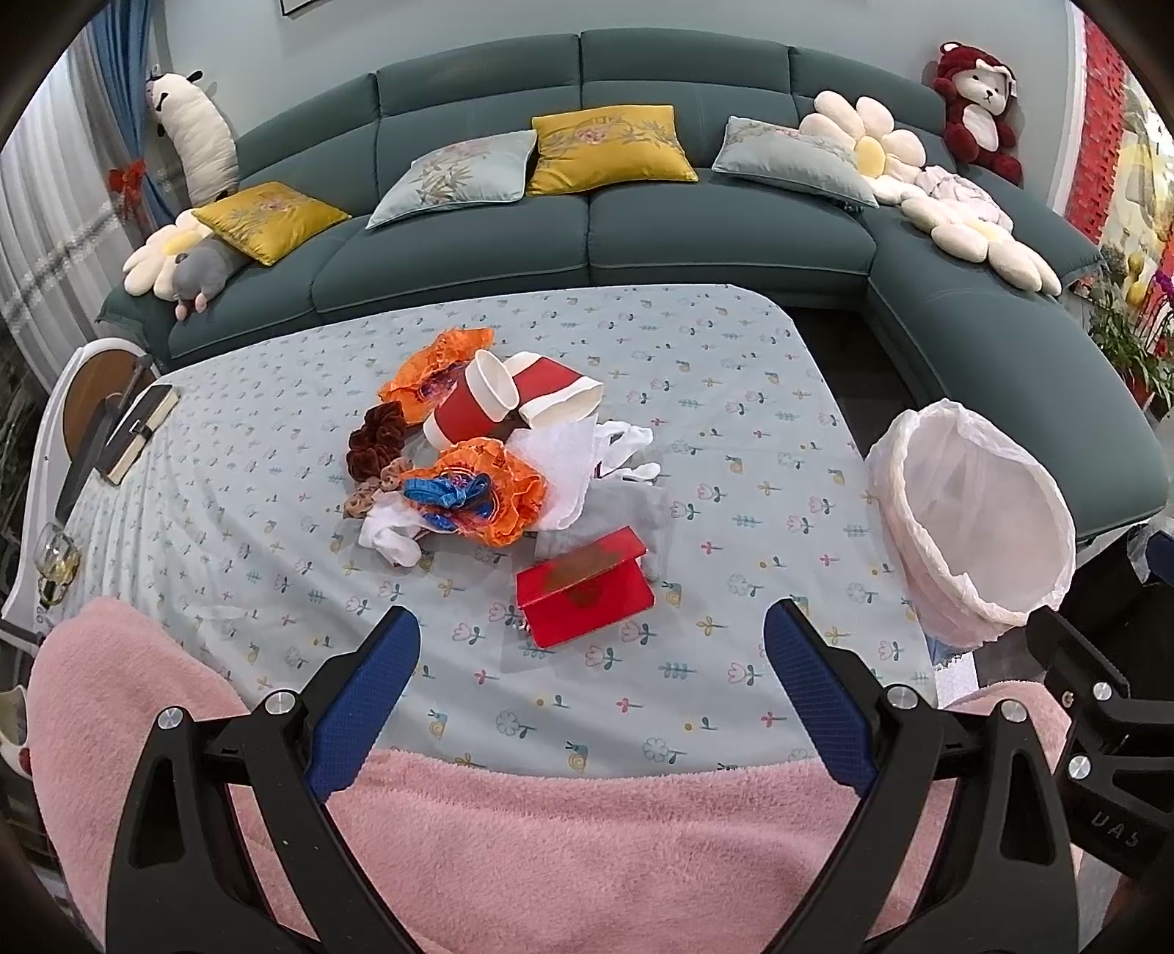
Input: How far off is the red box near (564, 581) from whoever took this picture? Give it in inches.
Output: 11.3 inches
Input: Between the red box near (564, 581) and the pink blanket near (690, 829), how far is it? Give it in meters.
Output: 0.181 meters
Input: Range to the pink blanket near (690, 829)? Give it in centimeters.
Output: 20.3 centimeters
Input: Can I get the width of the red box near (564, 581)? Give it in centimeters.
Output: 5.8 centimeters
